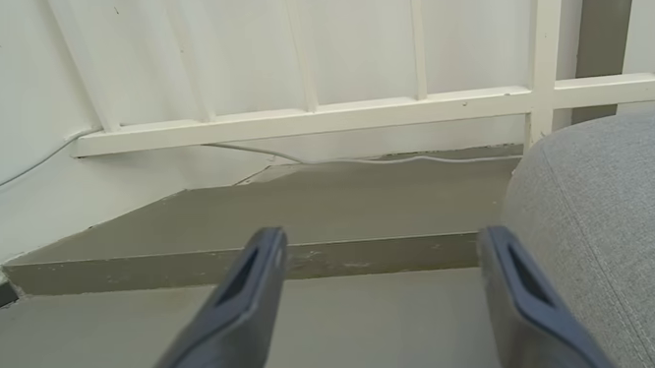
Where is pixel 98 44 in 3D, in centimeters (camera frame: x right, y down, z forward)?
(-41.2, -25.2, 91.1)

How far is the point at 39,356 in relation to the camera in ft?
2.608

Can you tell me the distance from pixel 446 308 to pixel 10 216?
0.792 metres

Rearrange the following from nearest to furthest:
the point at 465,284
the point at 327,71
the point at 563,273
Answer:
the point at 563,273 < the point at 465,284 < the point at 327,71

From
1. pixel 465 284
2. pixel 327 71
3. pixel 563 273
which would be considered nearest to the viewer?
pixel 563 273

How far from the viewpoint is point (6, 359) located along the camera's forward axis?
802 millimetres

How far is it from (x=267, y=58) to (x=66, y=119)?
1.338 ft

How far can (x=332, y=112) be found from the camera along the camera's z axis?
0.840m

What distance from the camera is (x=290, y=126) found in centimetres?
86.3

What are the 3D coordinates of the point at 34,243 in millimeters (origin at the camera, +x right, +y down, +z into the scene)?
(-554, 114, 948)

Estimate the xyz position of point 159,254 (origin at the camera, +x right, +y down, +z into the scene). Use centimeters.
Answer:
(-29.5, 12.6, 87.7)

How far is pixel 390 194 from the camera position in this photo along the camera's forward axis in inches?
36.32

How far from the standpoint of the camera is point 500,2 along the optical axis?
3.071 feet

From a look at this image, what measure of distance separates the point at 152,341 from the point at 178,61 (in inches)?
21.54

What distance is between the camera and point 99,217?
1.008m

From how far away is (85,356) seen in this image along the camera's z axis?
2.555ft

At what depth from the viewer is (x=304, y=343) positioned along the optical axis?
0.713 m

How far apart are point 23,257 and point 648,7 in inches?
49.54

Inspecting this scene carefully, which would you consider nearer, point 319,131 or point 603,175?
point 603,175

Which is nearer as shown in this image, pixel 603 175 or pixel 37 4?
pixel 603 175

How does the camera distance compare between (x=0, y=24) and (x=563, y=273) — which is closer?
(x=563, y=273)

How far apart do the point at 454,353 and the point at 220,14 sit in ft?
2.633

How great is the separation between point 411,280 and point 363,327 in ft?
0.408
